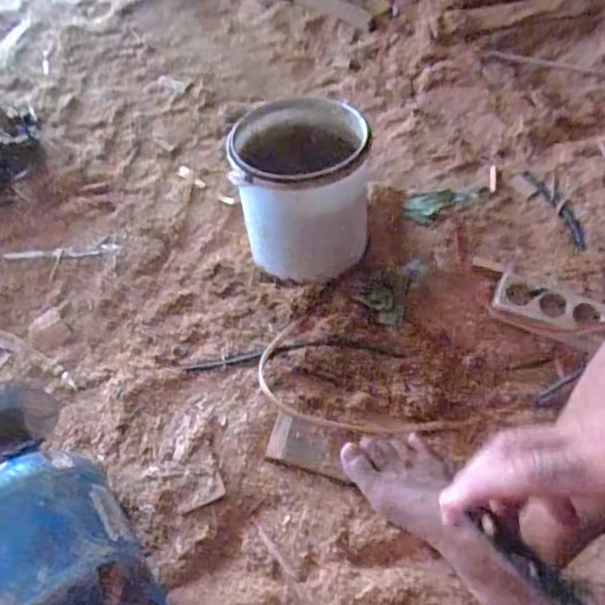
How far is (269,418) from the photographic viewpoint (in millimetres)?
693

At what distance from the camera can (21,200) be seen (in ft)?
2.82

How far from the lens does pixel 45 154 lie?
2.948ft

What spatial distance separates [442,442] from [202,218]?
463mm

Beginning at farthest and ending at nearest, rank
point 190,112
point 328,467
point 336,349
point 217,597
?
point 190,112, point 336,349, point 328,467, point 217,597

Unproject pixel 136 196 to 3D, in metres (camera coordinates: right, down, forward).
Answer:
(-0.250, -0.159, 0.873)

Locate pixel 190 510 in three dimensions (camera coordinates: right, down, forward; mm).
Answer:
(-124, 230, 642)

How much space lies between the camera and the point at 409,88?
99.7 centimetres

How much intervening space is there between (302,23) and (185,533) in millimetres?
909

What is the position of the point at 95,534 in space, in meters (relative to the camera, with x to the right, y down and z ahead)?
(-0.170, 0.190, 0.476)

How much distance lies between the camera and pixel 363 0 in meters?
1.07

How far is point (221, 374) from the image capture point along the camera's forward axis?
72.9 cm

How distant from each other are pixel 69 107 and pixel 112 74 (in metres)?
0.10

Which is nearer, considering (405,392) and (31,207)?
(405,392)

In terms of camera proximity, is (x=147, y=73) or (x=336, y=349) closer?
(x=336, y=349)

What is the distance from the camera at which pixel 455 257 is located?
0.83 metres

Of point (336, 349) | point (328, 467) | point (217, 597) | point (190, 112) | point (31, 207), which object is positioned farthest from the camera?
point (190, 112)

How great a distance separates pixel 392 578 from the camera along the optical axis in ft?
2.02

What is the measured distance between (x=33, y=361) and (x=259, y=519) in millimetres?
341

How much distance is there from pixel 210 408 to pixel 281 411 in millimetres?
87

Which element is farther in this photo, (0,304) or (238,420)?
(0,304)

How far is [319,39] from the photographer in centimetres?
106.2

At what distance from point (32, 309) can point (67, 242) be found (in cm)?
11.7
